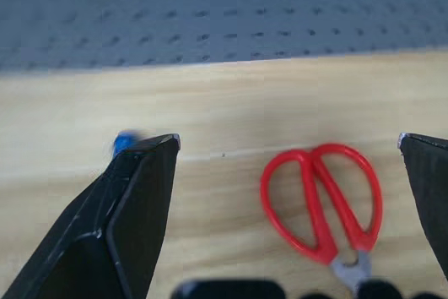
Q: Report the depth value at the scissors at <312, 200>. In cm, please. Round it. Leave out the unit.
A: 23
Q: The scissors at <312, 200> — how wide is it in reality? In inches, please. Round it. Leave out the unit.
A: 3
